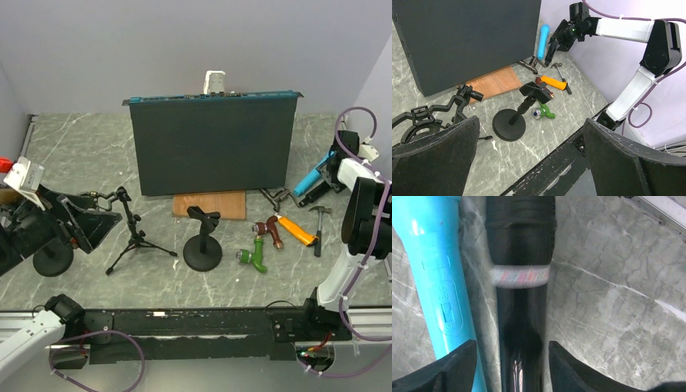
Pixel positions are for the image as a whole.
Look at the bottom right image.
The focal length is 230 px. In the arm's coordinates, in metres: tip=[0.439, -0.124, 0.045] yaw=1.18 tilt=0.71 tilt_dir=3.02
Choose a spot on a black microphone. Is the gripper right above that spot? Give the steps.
Black microphone: pixel (520, 296)
Spot straight below the gripper: (511, 344)
Offset right in the picture ≈ 0.008 m
Offset up in the picture ≈ 0.033 m
Picture right, in the arm's axes = (cos(yaw), sin(yaw)) = (cos(1.18), sin(1.18)) = (0.381, 0.925)
Picture up, in the arm's axes = (-sin(yaw), cos(yaw)) = (-0.925, 0.381)
Move = offset right × picture right + offset up × picture up = 0.008 × (0.381, 0.925) + 0.033 × (-0.925, 0.381) = (-0.027, 0.020) m
Target = tip + move = (0.439, -0.124) + (-0.027, 0.020) = (0.412, -0.104) m
Length of the move = √((-0.027)² + 0.020²) = 0.034 m
Lined up (within 0.02 m)? 0.034 ≥ 0.02, so no
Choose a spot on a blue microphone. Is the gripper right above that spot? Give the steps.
Blue microphone: pixel (437, 281)
Spot straight below the gripper: (511, 344)
Offset right in the picture ≈ -0.050 m
Offset up in the picture ≈ 0.041 m
Picture right, in the arm's axes = (cos(yaw), sin(yaw)) = (cos(1.18), sin(1.18)) = (0.381, 0.925)
Picture up, in the arm's axes = (-sin(yaw), cos(yaw)) = (-0.925, 0.381)
Move = offset right × picture right + offset up × picture up = -0.050 × (0.381, 0.925) + 0.041 × (-0.925, 0.381) = (-0.057, -0.031) m
Target = tip + move = (0.439, -0.124) + (-0.057, -0.031) = (0.382, -0.155) m
Length of the move = √((-0.057)² + (-0.031)²) = 0.065 m
Lined up (within 0.02 m)? 0.065 ≥ 0.02, so no
